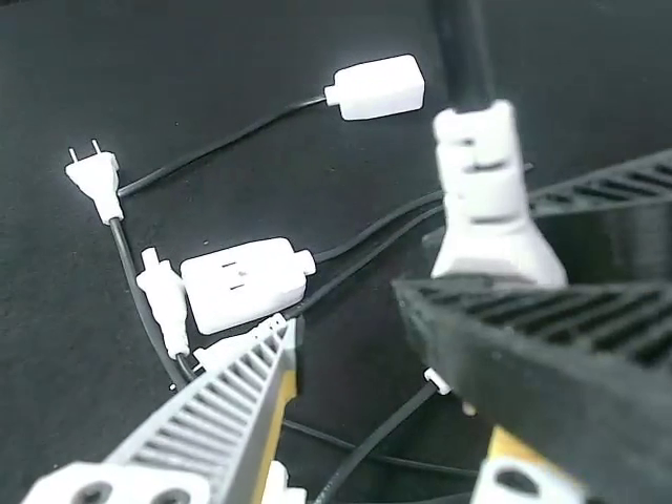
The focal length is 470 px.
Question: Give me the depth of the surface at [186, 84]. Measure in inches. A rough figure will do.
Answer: 12 in

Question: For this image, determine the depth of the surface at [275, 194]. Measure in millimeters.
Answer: 255 mm

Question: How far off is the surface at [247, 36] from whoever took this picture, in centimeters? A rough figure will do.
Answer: 34 cm

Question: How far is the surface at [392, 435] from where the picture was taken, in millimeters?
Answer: 185 mm

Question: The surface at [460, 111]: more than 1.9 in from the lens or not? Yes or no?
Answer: yes

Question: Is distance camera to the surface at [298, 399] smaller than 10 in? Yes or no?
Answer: yes

